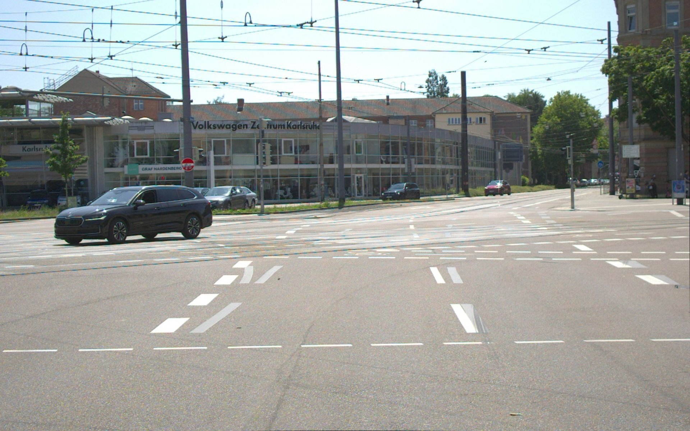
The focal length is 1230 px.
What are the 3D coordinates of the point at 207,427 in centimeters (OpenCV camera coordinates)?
(-86, 137, 782)

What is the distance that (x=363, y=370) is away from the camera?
10.4 m

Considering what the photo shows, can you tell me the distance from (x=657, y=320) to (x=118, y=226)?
19759mm

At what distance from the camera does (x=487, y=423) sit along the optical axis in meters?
8.01

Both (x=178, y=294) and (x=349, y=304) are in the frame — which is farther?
(x=178, y=294)

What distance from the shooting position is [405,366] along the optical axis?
418 inches

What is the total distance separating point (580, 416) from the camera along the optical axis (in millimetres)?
8279

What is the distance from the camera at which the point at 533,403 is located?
879 centimetres

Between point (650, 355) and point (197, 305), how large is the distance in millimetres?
6613

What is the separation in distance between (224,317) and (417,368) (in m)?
4.50

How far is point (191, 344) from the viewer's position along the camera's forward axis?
12.1 metres

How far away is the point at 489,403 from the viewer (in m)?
8.70

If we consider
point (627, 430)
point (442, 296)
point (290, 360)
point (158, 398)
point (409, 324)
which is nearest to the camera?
point (627, 430)

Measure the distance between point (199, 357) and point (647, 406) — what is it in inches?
169

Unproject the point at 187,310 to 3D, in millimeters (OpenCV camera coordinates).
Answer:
(-1950, 1236, 15479)

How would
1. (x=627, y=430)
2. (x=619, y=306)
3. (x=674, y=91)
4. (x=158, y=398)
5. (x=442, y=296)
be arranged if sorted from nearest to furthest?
(x=627, y=430)
(x=158, y=398)
(x=619, y=306)
(x=442, y=296)
(x=674, y=91)

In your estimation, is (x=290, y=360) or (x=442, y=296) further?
(x=442, y=296)

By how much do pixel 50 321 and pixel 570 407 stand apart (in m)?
7.50

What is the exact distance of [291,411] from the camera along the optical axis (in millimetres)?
8374

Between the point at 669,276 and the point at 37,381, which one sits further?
the point at 669,276

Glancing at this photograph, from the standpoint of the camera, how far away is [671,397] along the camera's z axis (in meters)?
8.99

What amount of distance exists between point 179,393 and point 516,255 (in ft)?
52.9

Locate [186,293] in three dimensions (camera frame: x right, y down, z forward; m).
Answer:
(-2.22, 1.17, 17.47)
